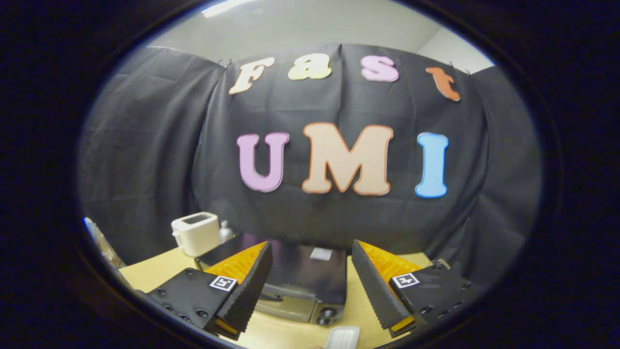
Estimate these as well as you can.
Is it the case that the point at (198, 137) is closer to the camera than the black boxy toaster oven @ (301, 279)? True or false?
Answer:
False.
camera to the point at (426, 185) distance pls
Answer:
Its depth is about 56.3 cm.
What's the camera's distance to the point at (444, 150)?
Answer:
52.4 cm.
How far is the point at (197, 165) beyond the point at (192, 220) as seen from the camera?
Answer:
About 24.5 cm.
